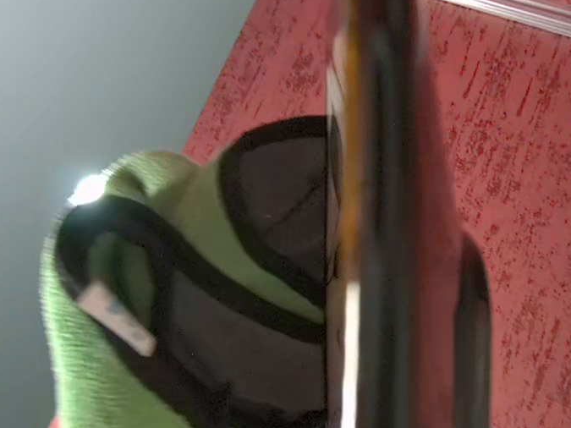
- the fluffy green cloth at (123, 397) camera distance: 22.8 cm.
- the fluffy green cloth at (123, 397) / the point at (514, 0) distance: 80.0 cm.
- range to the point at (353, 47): 6.2 cm.
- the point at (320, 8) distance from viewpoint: 96.0 cm.
